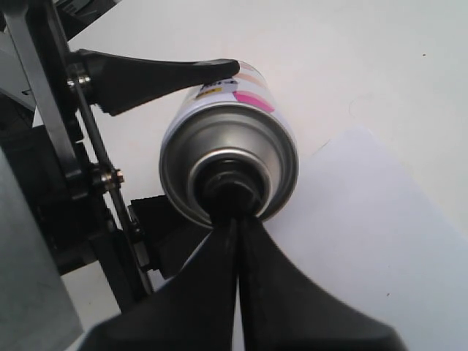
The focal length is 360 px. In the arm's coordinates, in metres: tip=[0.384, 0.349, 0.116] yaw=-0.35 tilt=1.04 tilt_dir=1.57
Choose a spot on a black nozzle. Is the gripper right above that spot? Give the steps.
Black nozzle: at (232, 189)
Spot straight below the gripper: (342, 327)
Gap right in the image ≈ 0.000 m
Gap up in the image ≈ 0.026 m
Image right, in the arm's axes = (cos(yaw), sin(yaw)) = (cos(-0.35), sin(-0.35)) = (0.939, -0.343)
Image up, in the arm's axes = (-sin(yaw), cos(yaw)) = (0.343, 0.939)
Move = gap right × image right + gap up × image up = 0.000 × (0.939, -0.343) + 0.026 × (0.343, 0.939) = (0.009, 0.024) m
New position = tip + move = (0.384, 0.349) + (0.009, 0.024) = (0.393, 0.373) m
Distance to move = √(0.009² + 0.024²) = 0.026 m
Lined up (within 0.02 m)? 0.026 ≥ 0.02, so no
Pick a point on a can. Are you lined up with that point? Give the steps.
Can: at (229, 158)
Spot straight below the gripper: (342, 327)
Gap right in the image ≈ 0.000 m
Gap up in the image ≈ 0.038 m
Image right, in the arm's axes = (cos(yaw), sin(yaw)) = (cos(-0.35), sin(-0.35)) = (0.939, -0.343)
Image up, in the arm's axes = (-sin(yaw), cos(yaw)) = (0.343, 0.939)
Move = gap right × image right + gap up × image up = 0.000 × (0.939, -0.343) + 0.038 × (0.343, 0.939) = (0.013, 0.036) m
New position = tip + move = (0.384, 0.349) + (0.013, 0.036) = (0.397, 0.385) m
Distance to move = √(0.013² + 0.036²) = 0.038 m
Lined up (within 0.02 m)? 0.038 ≥ 0.02, so no
